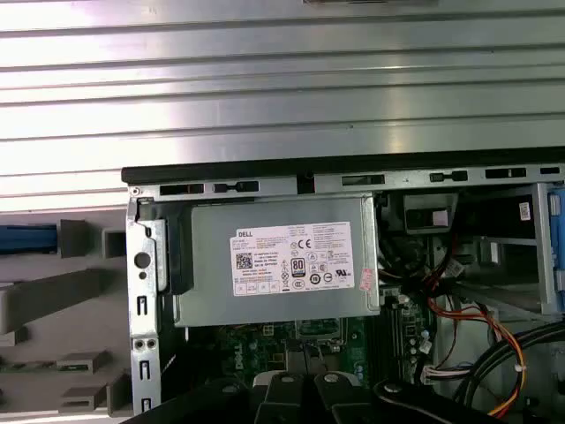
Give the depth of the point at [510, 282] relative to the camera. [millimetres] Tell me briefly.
From where the picture was taken, the point at [510, 282] is about 370 millimetres away.
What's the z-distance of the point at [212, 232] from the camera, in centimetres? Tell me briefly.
Measured from the camera, the point at [212, 232] is 22.1 centimetres away.
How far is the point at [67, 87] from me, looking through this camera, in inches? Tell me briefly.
The point at [67, 87] sits 15.0 inches from the camera.
